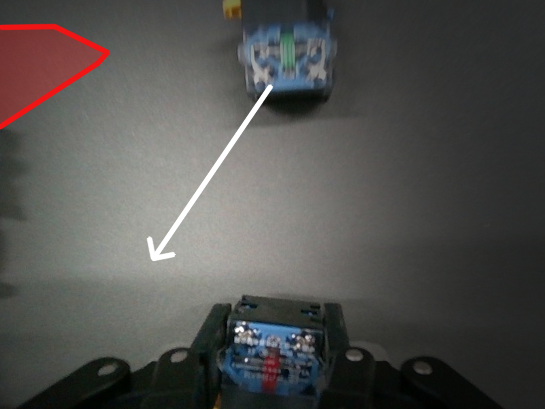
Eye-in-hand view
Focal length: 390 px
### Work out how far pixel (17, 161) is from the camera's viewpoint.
18.4 cm

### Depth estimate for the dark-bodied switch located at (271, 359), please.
13.6 cm

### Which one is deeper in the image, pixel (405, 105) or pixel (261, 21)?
Pixel (405, 105)

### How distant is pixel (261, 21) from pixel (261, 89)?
2.5 cm

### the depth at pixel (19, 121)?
18.2 cm

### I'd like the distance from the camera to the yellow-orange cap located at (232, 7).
14.8 cm

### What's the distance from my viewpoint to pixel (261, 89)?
14.7 cm

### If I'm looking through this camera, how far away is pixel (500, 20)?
15.9 cm

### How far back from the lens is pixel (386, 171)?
16.8 cm

